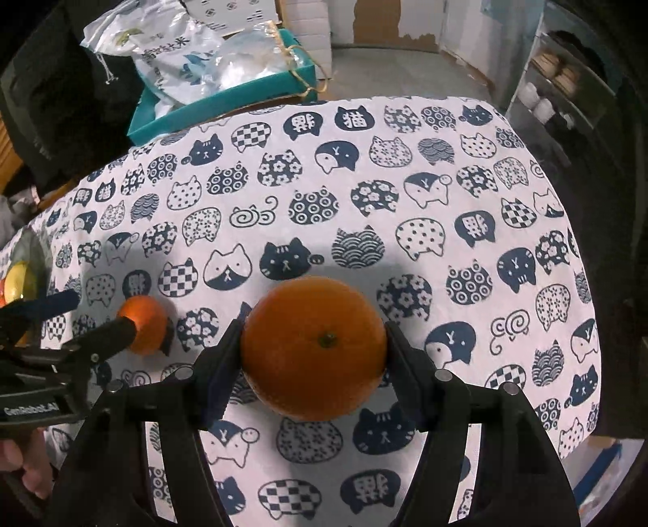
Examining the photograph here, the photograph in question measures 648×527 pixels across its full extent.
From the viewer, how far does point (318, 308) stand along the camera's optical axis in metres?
0.098

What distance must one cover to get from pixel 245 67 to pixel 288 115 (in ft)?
0.785

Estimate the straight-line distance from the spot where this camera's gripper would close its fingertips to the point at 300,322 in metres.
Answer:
0.039

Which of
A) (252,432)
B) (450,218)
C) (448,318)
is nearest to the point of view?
(252,432)

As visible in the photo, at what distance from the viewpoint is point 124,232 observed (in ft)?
0.682

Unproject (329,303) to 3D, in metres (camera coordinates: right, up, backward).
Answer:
(0.006, -0.017, -0.101)

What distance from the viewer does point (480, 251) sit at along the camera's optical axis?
17.0 cm

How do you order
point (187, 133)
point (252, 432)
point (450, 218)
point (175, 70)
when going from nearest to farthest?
point (252, 432) < point (450, 218) < point (187, 133) < point (175, 70)

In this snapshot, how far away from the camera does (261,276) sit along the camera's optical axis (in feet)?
0.615

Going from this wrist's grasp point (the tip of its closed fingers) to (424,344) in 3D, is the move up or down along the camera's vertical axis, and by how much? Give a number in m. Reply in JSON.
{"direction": "down", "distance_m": 0.020}

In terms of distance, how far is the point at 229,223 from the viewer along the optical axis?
20.4 centimetres

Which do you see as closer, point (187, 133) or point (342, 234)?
point (342, 234)

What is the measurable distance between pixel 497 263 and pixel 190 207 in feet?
0.905

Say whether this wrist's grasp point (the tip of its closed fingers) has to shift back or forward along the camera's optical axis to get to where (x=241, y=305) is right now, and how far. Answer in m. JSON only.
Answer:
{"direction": "forward", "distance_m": 0.051}

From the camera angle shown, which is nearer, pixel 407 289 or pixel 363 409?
pixel 363 409

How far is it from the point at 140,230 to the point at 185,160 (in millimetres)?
87

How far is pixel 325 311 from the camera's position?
0.097 m

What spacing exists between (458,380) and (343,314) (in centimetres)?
5.2

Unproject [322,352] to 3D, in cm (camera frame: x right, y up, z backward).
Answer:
(0.3, -3.3, -8.8)

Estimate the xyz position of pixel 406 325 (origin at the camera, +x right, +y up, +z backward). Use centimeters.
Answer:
(6.5, -4.4, -16.2)

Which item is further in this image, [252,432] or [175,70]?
[175,70]

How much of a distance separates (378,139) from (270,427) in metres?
0.254

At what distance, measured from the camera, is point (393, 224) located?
0.630 feet

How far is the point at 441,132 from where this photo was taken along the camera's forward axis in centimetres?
21.1

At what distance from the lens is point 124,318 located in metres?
0.116

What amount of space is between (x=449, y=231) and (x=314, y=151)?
0.454ft

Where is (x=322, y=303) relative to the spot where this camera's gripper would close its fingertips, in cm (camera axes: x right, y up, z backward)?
(0.3, 2.0, 2.9)
